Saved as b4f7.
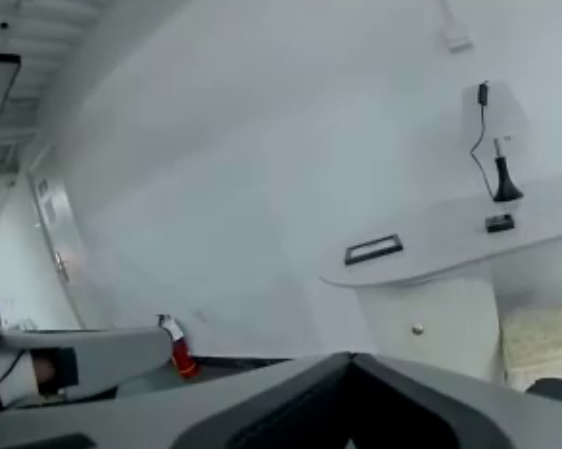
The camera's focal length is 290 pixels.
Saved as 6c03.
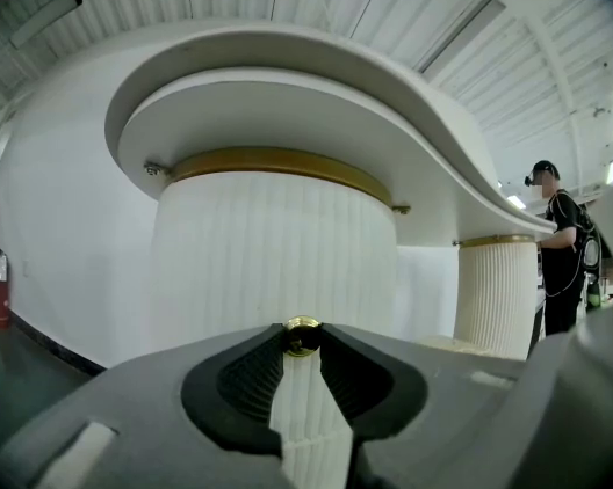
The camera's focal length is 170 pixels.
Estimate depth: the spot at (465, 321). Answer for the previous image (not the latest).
It's about 1.9 ft away.
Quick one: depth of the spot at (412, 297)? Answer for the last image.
Looks like 2.5 ft.
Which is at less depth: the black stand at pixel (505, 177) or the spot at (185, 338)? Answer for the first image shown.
I'd say the black stand at pixel (505, 177).
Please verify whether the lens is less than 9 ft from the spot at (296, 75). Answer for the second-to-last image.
Yes
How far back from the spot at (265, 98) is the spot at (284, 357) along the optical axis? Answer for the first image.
Depth difference is 1.2 ft.
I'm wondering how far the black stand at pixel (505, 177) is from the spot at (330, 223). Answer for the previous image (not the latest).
Roughly 2.4 ft.
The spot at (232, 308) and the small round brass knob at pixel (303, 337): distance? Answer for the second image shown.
It comes to 0.2 ft.
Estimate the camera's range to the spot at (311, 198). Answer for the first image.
I'd estimate 4.1 ft.
